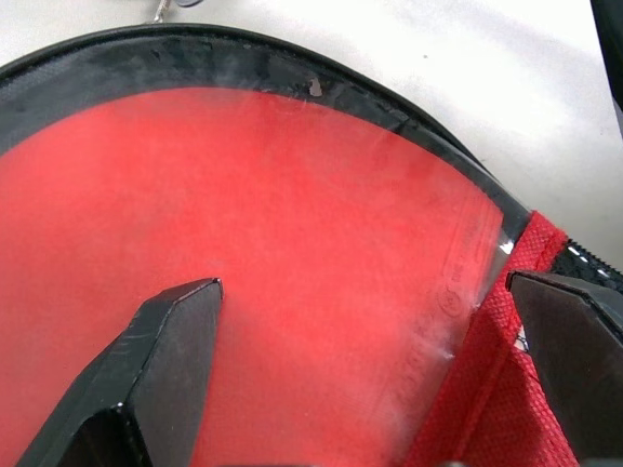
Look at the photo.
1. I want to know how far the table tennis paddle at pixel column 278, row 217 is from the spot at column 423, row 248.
roughly 4.2cm
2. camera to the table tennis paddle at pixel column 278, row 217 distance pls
roughly 12.0cm
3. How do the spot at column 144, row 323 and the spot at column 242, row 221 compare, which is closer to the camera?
the spot at column 144, row 323
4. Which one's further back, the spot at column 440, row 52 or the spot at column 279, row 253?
the spot at column 440, row 52
